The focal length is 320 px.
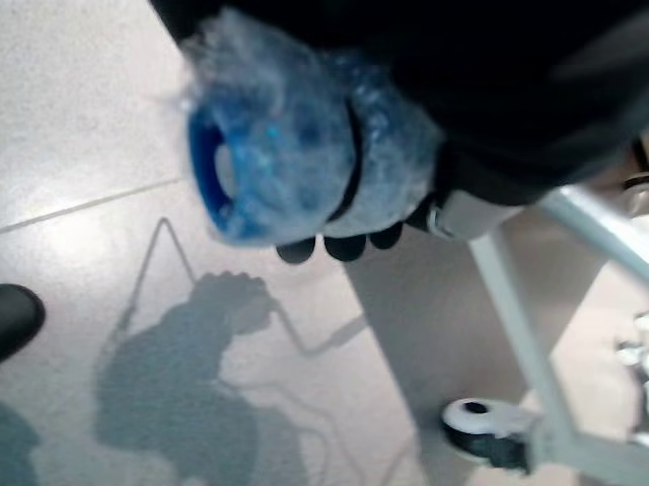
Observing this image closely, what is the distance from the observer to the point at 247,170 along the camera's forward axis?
0.07 metres

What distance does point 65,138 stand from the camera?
0.37m

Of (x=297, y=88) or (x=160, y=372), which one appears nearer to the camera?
(x=297, y=88)

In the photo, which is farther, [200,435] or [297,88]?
[200,435]

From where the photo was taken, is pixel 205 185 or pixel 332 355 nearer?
pixel 205 185

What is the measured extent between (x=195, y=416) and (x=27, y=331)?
0.644 ft

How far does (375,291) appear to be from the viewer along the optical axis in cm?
53.9

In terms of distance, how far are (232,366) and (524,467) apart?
0.43 m

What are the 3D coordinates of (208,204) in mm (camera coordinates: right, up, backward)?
(-37, 17, -96)

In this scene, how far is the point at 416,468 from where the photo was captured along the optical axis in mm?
519

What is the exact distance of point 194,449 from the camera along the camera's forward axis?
0.38m

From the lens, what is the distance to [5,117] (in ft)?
1.12

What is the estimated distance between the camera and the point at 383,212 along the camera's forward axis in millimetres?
90

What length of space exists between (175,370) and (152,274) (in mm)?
119

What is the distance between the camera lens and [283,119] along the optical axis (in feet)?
0.22

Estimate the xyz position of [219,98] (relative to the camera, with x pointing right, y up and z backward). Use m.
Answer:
(-0.025, 0.036, -0.070)

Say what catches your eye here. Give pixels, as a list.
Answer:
- crank handle (295, 152)

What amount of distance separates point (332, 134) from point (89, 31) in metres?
0.51
